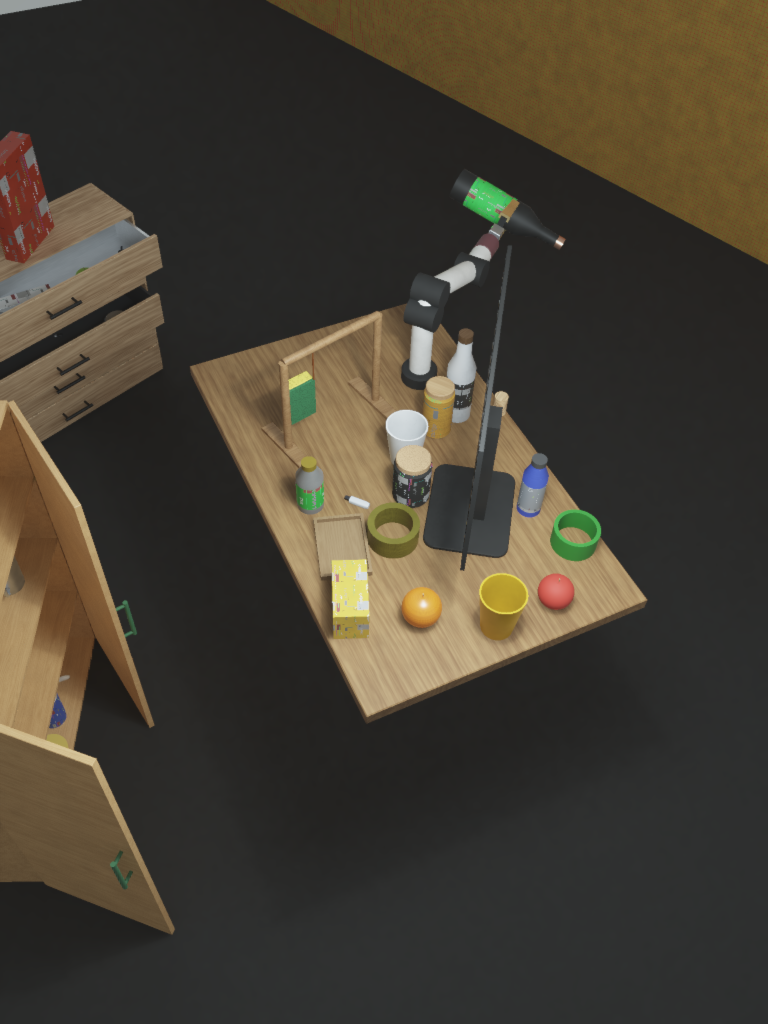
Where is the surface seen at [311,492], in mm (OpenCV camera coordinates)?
(-142, -38, 1965)

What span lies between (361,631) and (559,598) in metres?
0.371

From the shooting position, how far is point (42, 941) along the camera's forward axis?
2.345 metres

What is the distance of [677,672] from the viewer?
9.320 feet

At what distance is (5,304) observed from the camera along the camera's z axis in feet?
9.491

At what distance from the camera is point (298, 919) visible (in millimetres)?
2393

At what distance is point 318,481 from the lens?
6.409ft

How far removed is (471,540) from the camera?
6.493 ft

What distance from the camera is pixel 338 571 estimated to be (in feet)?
6.046

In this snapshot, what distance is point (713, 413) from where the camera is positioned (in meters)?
3.481

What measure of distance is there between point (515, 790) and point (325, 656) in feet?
2.105

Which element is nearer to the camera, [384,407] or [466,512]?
[466,512]

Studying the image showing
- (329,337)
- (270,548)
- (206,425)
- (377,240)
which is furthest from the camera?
(377,240)

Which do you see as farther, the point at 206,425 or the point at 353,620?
the point at 206,425

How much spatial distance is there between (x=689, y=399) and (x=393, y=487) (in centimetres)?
186.5

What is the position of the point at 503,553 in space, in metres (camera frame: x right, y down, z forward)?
(0.234, 0.081, 1.963)

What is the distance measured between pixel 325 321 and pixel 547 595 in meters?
2.115
